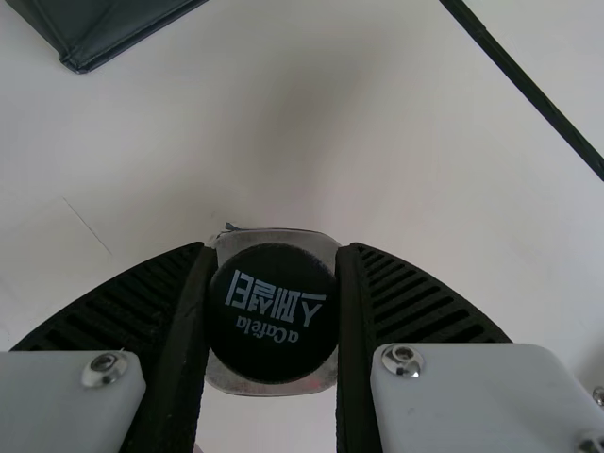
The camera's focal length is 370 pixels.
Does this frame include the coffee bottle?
Yes.
